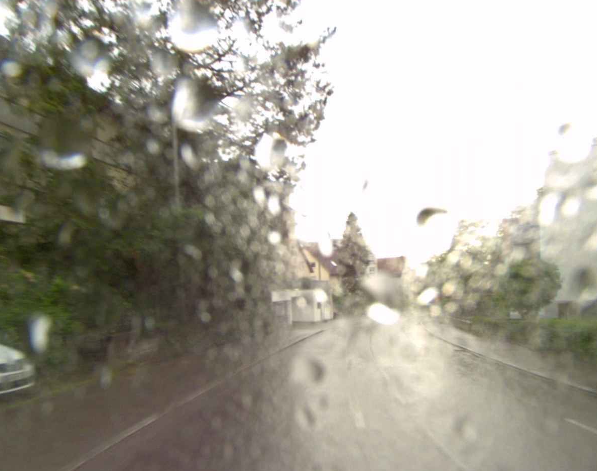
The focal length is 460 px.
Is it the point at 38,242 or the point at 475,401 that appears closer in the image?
the point at 475,401

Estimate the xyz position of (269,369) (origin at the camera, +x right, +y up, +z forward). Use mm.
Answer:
(-896, -3964, 13059)

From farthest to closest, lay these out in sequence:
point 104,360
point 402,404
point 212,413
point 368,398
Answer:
point 104,360, point 368,398, point 402,404, point 212,413

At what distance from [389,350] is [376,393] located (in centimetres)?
961

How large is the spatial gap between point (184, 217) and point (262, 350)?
266 inches

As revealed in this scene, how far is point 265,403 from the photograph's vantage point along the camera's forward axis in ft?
26.9

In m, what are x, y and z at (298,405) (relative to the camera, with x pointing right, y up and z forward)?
(-0.03, -3.10, 8.03)

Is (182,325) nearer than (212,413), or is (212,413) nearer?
(212,413)

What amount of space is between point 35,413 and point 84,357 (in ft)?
16.4

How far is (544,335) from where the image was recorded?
48.2 feet

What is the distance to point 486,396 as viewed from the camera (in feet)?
28.6

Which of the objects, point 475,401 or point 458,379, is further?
point 458,379

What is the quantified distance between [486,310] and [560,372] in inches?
1386

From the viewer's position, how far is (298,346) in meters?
21.0

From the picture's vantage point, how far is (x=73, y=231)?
13.7 meters

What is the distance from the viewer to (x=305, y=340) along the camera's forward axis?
79.3 ft

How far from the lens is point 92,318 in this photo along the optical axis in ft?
44.9

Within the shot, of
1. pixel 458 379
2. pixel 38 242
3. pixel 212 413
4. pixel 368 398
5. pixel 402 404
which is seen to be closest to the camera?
pixel 212 413

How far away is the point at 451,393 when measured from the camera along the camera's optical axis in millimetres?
9186

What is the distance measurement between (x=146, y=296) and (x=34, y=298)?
3766 millimetres

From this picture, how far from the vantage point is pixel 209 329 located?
17096mm

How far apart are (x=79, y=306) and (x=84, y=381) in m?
4.03

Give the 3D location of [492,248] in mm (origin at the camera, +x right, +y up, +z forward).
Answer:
(28236, -2354, 70685)
